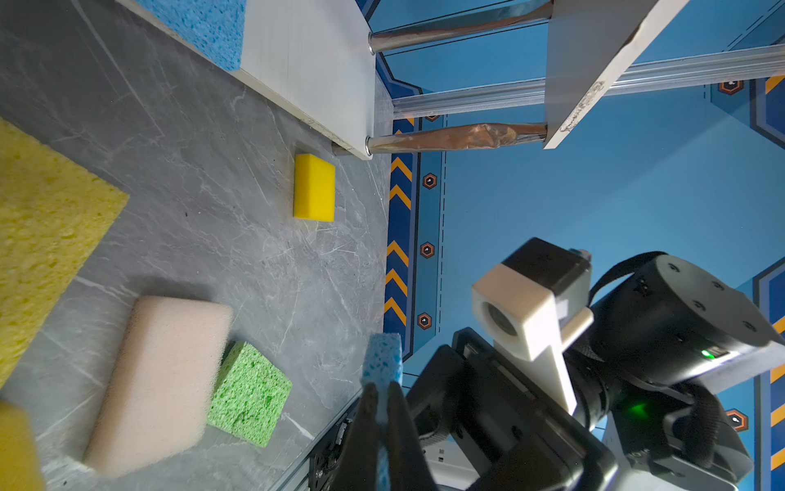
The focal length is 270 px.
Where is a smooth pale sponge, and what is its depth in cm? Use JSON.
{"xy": [151, 423], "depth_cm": 20.3}
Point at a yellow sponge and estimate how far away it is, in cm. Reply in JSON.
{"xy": [315, 172], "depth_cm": 38.9}
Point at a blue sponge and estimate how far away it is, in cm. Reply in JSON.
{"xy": [208, 23], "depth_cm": 17.9}
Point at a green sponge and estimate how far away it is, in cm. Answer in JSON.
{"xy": [252, 386], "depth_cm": 30.2}
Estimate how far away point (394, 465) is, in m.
0.06
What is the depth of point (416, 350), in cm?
82.1
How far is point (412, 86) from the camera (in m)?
0.79
